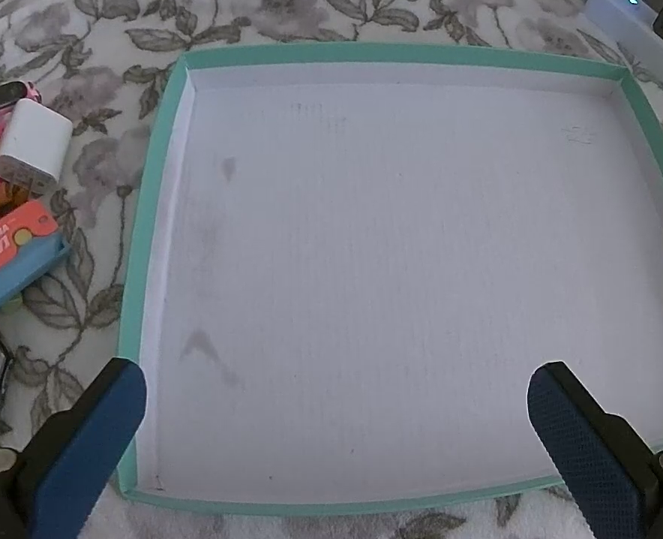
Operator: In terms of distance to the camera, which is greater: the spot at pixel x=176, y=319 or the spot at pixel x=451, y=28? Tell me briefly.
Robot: The spot at pixel x=451, y=28.
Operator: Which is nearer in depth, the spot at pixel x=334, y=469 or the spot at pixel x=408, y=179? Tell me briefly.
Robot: It looks like the spot at pixel x=334, y=469 is nearer.
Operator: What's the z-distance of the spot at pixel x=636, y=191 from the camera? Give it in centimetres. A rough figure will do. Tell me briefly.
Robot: Roughly 24 centimetres from the viewpoint.
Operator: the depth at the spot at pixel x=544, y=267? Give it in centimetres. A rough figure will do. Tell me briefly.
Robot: It's 22 centimetres away.
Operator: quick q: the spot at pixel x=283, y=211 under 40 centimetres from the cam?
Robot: yep
